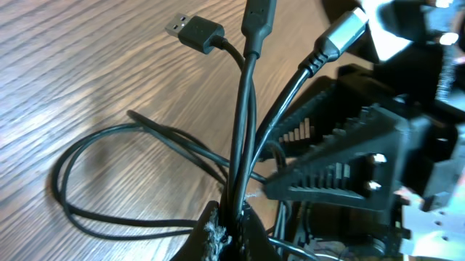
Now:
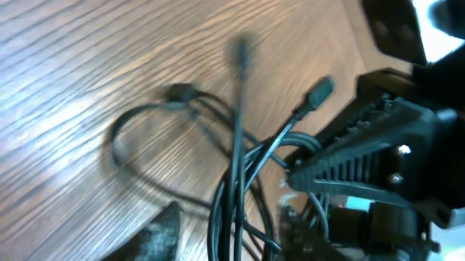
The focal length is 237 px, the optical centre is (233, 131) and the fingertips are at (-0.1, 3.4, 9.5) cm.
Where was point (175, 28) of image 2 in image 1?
[146, 32]
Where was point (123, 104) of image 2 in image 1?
[93, 111]
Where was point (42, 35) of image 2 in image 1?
[1, 41]
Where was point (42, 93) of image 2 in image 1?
[4, 102]
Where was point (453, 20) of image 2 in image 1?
[398, 23]
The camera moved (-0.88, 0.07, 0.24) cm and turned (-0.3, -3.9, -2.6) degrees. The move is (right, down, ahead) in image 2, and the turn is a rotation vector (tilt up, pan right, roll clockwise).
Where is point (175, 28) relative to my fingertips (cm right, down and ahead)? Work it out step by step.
In image 1: (146, 32)
Lens distortion: small
Corrected for the turn = (146, 32) rotated by (0.3, 3.9, 2.6) degrees = (168, 29)
Parallax in x = 168 − 175 = -7 px, too small to triangulate
Estimated depth ≈ 27.6 cm
Right of the camera = (x − centre x) × depth / focal length = (175 − 233) × 27.6 / 237 = -6.8 cm
Down from the camera = (y − centre y) × depth / focal length = (28 − 131) × 27.6 / 237 = -12.0 cm
Offset = (right, down, depth) − fingertips = (-6.8, -12.0, 27.6) − (-0.1, 3.4, 9.5) = (-6.7, -15.4, 18.1) cm
Would closing now pinch that exact spot? no
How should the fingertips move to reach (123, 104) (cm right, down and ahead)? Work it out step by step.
In image 1: (93, 111)
Lens distortion: small
Corrected for the turn = (93, 111) rotated by (0.3, 3.9, 2.6) degrees = (115, 105)
Parallax in x = 115 − 123 = -8 px, too small to triangulate
Estimated depth ≈ 22.6 cm
Right of the camera = (x − centre x) × depth / focal length = (123 − 233) × 22.6 / 237 = -10.5 cm
Down from the camera = (y − centre y) × depth / focal length = (104 − 131) × 22.6 / 237 = -2.6 cm
Offset = (right, down, depth) − fingertips = (-10.5, -2.6, 22.6) − (-0.1, 3.4, 9.5) = (-10.4, -6.0, 13.1) cm
Would closing now pinch that exact spot? no
